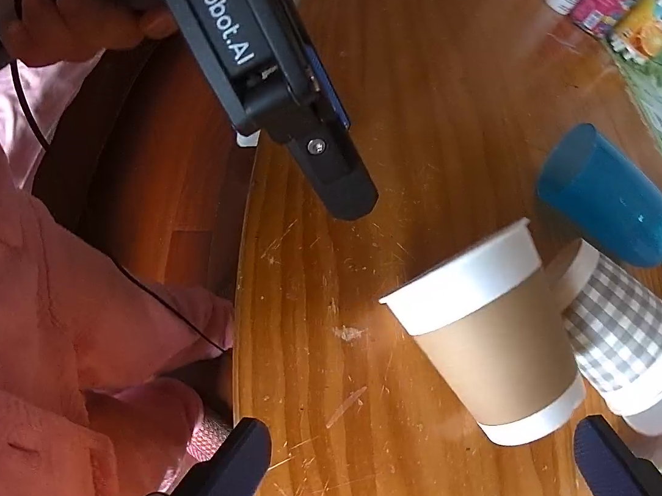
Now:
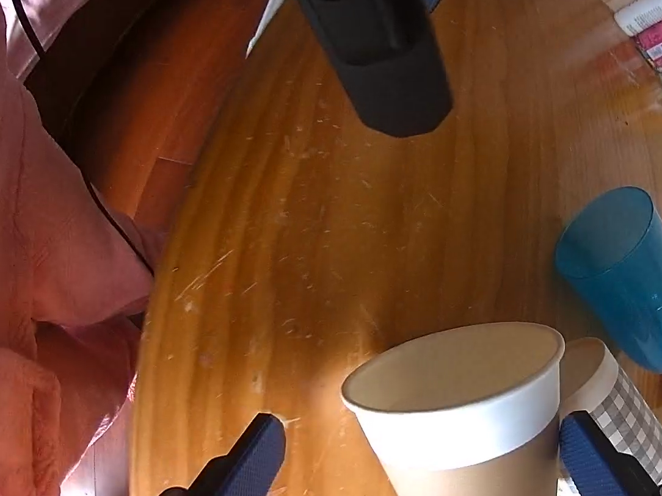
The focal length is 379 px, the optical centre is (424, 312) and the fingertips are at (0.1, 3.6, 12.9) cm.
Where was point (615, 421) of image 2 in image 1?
[604, 295]
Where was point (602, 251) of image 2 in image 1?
[565, 174]
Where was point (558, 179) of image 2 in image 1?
[525, 139]
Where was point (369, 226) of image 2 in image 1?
[390, 191]
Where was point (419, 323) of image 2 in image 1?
[443, 250]
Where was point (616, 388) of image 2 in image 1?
[599, 268]
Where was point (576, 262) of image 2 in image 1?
[548, 187]
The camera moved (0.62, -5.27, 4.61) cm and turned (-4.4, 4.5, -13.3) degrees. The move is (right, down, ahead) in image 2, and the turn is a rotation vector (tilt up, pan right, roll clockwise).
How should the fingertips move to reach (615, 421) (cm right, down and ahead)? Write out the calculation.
Match in image 1: (604, 295)
Lens distortion: too large to triangulate
Depth by eye ~ 13.3 cm
Right of the camera ~ 7.6 cm
Down from the camera ~ 4.4 cm
Offset = (right, down, depth) - fingertips = (7.6, 4.4, 13.3) - (0.1, 3.6, 12.9) = (7.5, 0.8, 0.4) cm
Is that point where the fingertips would close? no
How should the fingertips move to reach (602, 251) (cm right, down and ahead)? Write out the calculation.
Match in image 1: (565, 174)
Lens distortion: too large to triangulate
Depth by eye ~ 17.0 cm
Right of the camera ~ 8.8 cm
Down from the camera ~ -3.0 cm
Offset = (right, down, depth) - fingertips = (8.8, -3.0, 17.0) - (0.1, 3.6, 12.9) = (8.7, -6.6, 4.1) cm
Is that point where the fingertips would close? no
